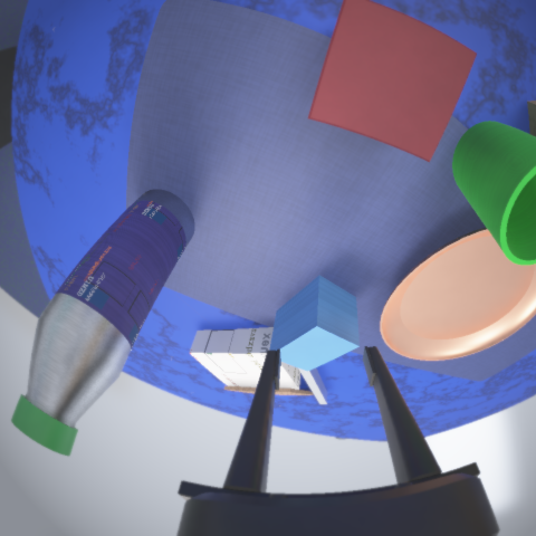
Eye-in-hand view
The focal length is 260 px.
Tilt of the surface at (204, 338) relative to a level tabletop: 90°
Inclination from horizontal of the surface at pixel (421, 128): 0°
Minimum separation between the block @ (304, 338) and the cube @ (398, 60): 10.7 centimetres
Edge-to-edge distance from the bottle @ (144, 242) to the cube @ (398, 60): 9.7 centimetres
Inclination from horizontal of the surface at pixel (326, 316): 90°
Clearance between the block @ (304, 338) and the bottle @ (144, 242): 8.8 centimetres
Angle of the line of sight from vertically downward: 45°
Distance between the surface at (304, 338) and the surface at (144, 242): 11.1 centimetres
